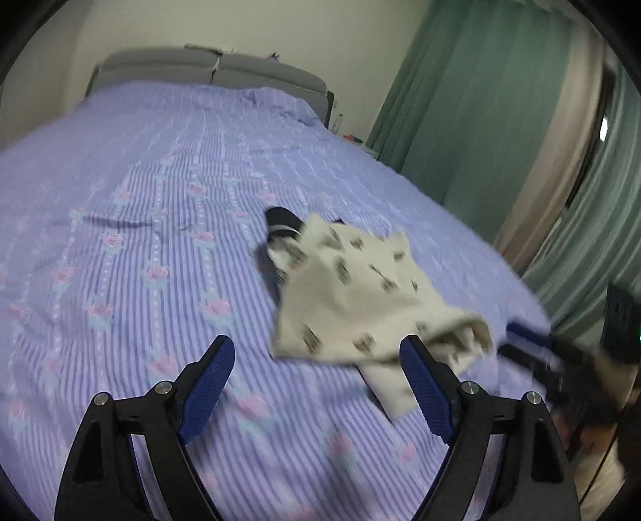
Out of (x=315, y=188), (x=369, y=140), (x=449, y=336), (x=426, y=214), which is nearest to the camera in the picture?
(x=449, y=336)

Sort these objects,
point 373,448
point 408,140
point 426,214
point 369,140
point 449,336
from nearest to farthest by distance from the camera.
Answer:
point 373,448, point 449,336, point 426,214, point 408,140, point 369,140

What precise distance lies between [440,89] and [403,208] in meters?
1.632

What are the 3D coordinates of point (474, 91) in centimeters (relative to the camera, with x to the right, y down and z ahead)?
(109.3, -125.9, 110.4)

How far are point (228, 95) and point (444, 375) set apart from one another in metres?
1.480

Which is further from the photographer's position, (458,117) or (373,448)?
(458,117)

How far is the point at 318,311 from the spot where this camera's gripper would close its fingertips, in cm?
6.6

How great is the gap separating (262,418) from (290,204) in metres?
0.292

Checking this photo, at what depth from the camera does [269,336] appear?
19.4 centimetres

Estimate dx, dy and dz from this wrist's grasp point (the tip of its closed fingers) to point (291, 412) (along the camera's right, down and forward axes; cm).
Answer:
(-1.8, 6.5, 2.5)

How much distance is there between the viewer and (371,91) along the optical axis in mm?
1798

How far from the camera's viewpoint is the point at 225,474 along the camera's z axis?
10.7 centimetres

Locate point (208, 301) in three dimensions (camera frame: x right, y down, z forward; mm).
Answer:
(-92, 25, 193)

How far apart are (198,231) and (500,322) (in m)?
0.519

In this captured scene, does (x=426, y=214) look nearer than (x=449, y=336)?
No

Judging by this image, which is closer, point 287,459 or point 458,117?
point 287,459

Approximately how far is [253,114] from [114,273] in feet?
3.323

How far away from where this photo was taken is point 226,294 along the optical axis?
205 millimetres

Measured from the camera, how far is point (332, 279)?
196 mm

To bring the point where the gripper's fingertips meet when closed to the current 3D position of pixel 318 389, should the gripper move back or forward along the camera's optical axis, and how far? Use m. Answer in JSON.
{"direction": "forward", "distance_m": 0.045}

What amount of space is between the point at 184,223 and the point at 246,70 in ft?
5.459

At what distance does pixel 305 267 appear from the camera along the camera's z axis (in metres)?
0.198

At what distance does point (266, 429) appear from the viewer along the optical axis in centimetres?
14.0

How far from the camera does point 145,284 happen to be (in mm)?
176

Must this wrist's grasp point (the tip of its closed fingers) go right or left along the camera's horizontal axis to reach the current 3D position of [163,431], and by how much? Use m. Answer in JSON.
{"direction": "left", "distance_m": 0.044}

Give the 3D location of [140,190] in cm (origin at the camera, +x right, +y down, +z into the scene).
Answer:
(-23.3, -10.7, 25.1)

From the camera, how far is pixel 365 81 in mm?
1706
